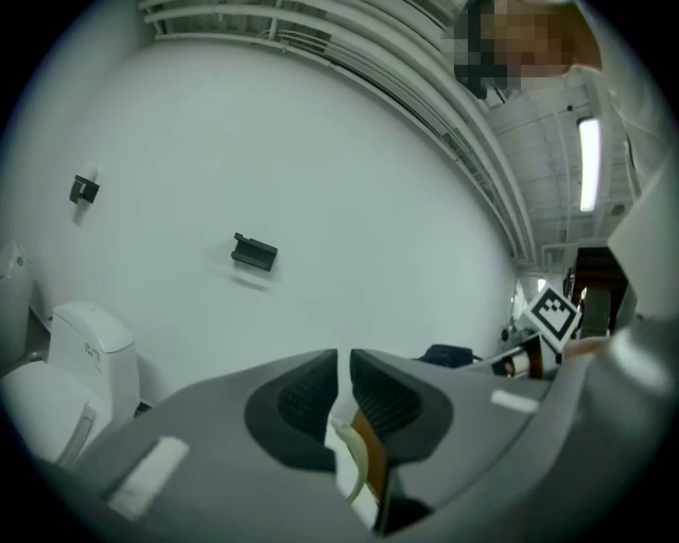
What distance separates the spot at 449,307 from the camera (meters)? Round it. 1.2
I want the depth gap: how far behind the spot at 219,303 is the spot at 475,211 (meters)? Round it. 1.0
Along the viewing direction, how far away is the spot at 468,182 (meters)? Round it. 1.5
What distance separates the spot at 299,202 from the camera (meters)? Round it. 0.7
